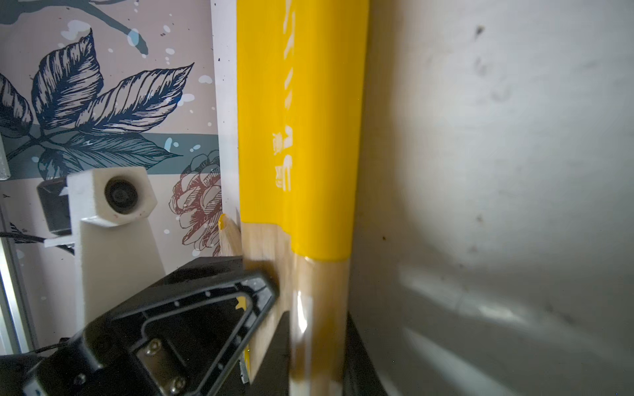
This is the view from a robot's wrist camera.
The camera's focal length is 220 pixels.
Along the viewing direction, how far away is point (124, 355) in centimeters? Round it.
approx. 11 cm
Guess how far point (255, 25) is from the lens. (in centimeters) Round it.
approx. 10 cm
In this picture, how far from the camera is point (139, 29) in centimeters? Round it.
approx. 44 cm
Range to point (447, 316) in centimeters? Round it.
approx. 7 cm
